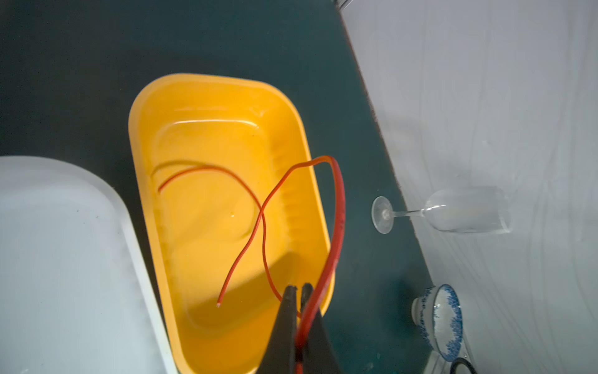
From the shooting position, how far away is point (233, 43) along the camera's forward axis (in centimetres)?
28.5

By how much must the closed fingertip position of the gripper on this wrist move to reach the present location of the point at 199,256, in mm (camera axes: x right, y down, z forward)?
(-98, 24, 123)

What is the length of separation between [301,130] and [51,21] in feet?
0.79

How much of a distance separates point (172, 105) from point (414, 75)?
448mm

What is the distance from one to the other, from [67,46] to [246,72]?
17.4 centimetres

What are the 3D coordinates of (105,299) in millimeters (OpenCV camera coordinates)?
(-156, 93, 173)

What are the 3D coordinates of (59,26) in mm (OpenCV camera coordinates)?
(-211, -128, 187)

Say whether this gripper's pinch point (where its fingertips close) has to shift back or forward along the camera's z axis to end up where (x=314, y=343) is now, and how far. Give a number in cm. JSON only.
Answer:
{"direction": "back", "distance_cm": 3.2}

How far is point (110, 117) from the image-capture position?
196 mm

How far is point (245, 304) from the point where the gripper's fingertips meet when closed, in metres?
0.17

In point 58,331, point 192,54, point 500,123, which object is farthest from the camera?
point 500,123

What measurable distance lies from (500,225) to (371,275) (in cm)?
19.2

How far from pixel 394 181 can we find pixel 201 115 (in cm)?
39.8

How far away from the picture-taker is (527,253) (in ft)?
1.27

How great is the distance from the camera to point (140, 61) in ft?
0.72

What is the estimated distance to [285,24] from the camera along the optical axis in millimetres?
348

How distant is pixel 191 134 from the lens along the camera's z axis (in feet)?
0.75

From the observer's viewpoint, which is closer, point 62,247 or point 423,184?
point 62,247

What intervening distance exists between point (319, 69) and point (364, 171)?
0.640ft

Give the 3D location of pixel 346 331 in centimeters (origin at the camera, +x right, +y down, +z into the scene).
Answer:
(7.8, 21.5, 31.7)

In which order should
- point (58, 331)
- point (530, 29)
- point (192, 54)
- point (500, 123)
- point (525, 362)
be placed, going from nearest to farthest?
point (58, 331), point (192, 54), point (530, 29), point (500, 123), point (525, 362)

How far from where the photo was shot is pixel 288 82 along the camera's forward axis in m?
0.33

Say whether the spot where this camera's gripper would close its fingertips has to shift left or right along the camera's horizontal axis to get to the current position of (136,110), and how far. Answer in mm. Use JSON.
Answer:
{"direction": "left", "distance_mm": 115}

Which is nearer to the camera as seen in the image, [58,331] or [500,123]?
[58,331]

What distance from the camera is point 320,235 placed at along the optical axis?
9.49 inches

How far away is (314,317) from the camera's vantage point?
73mm
